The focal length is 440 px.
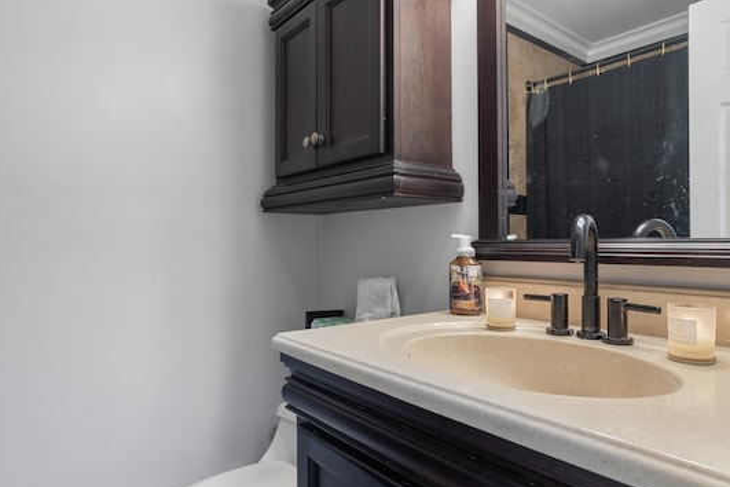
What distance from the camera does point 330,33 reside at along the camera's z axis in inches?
48.6

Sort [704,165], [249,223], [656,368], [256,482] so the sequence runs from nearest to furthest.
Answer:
[656,368], [704,165], [256,482], [249,223]

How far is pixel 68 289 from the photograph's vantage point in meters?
1.23

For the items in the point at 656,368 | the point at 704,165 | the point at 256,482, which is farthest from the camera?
the point at 256,482

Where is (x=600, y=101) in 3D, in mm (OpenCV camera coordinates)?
(529, -320, 980)

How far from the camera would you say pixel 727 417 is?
1.46 feet

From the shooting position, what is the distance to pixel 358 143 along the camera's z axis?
1127 mm

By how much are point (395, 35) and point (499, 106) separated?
1.06 ft

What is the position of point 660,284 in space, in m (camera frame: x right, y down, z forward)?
(0.57, 0.08, 0.84)

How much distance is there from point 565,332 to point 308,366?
50cm

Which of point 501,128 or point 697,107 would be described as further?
point 501,128

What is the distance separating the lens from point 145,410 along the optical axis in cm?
135

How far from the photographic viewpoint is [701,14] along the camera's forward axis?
2.74 feet

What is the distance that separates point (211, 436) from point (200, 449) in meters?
0.05

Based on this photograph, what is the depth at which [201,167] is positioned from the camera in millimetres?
1447

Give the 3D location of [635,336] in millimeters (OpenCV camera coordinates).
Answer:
(516, 176, 836)

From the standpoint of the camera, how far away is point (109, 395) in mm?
1291

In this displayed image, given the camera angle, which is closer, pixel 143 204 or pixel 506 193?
pixel 506 193

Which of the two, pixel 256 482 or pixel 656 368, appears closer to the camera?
pixel 656 368

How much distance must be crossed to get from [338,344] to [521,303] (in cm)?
50

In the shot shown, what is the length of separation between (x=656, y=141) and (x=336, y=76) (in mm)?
790

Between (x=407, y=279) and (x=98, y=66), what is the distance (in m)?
1.10

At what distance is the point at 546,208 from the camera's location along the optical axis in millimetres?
1080
